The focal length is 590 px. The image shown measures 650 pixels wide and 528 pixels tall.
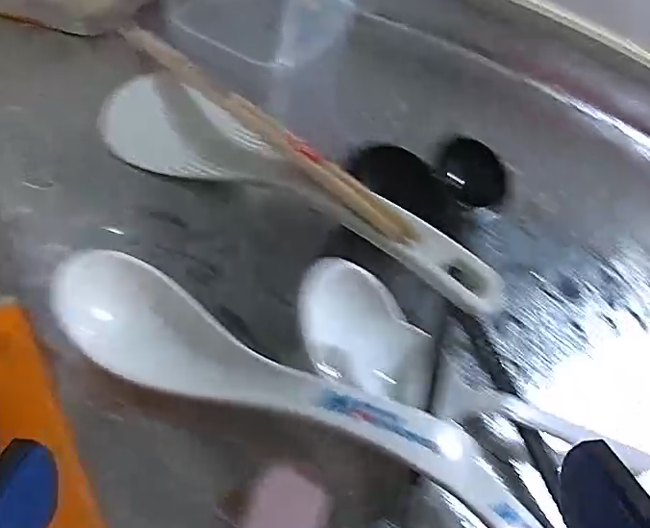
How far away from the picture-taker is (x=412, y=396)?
0.186 m

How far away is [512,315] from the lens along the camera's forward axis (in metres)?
0.241

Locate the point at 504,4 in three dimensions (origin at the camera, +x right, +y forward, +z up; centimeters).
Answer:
(11.5, 33.8, 16.5)

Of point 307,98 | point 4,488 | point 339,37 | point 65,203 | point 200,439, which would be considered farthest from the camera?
point 339,37

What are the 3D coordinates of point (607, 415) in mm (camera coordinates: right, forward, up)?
(117, 219, -62)

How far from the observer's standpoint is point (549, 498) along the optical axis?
19.0 cm

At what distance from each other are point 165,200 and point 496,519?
179 millimetres

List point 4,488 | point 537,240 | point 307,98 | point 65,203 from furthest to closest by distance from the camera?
point 307,98
point 537,240
point 65,203
point 4,488

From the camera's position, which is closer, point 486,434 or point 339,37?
point 486,434

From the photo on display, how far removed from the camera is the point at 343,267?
0.199m

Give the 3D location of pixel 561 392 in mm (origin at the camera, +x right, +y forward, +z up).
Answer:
(96, 222, -52)

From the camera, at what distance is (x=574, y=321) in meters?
0.246

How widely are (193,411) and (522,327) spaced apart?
0.453ft

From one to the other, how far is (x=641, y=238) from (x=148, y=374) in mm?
263

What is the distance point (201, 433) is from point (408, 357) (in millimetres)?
73

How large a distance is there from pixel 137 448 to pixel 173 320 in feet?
0.146

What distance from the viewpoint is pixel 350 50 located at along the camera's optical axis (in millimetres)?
343

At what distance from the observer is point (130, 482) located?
0.558ft

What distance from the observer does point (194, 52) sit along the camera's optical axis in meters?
0.312

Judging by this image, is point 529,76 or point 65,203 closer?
point 65,203

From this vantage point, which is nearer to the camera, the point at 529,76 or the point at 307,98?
the point at 307,98

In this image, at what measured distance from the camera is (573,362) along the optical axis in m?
0.233

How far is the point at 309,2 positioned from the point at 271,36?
0.028 meters
